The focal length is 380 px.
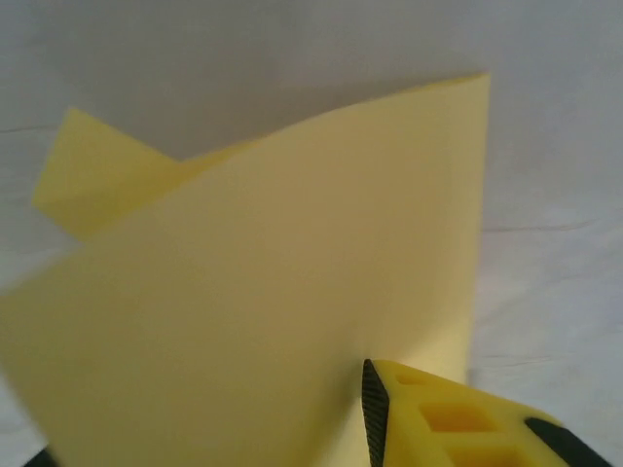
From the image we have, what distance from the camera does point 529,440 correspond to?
0.191 ft

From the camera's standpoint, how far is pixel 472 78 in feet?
0.27

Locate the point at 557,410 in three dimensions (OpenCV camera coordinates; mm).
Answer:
(102, 71, 154)

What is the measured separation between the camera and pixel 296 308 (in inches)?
3.92

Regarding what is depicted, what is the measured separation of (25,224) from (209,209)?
3.7cm

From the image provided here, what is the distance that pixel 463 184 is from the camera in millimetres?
94

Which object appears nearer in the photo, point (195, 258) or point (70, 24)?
point (70, 24)

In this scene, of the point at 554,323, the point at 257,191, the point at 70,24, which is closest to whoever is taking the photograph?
the point at 70,24

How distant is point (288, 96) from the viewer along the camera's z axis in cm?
7.6

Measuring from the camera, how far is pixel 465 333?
120 millimetres

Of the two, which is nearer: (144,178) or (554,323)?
(144,178)

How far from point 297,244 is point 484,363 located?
3.28 inches

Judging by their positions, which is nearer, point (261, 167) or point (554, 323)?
point (261, 167)

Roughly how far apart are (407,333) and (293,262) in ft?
0.14

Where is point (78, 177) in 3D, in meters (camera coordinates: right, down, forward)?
(-0.046, -0.011, 0.076)

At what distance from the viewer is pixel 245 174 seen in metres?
0.08

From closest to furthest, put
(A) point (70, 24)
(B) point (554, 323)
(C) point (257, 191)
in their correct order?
(A) point (70, 24) → (C) point (257, 191) → (B) point (554, 323)

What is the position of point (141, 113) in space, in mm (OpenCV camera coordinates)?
(-31, -23, 72)

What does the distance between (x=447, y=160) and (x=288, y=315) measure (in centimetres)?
5.5

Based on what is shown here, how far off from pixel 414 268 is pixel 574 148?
4.9 cm

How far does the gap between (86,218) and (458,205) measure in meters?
0.09

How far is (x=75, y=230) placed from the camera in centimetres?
8.1

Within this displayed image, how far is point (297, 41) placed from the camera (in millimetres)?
71
